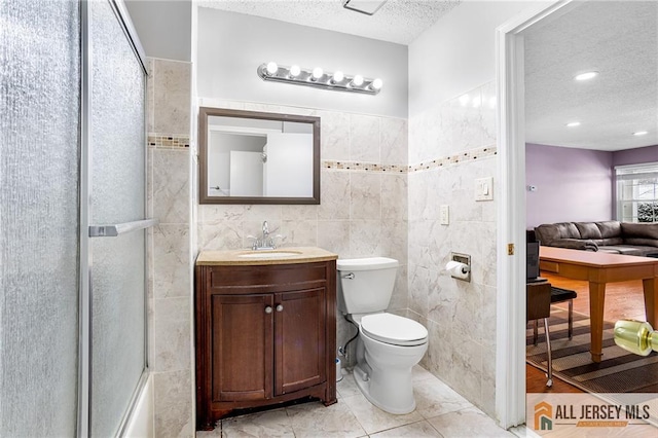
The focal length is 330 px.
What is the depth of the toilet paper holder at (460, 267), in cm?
189.1
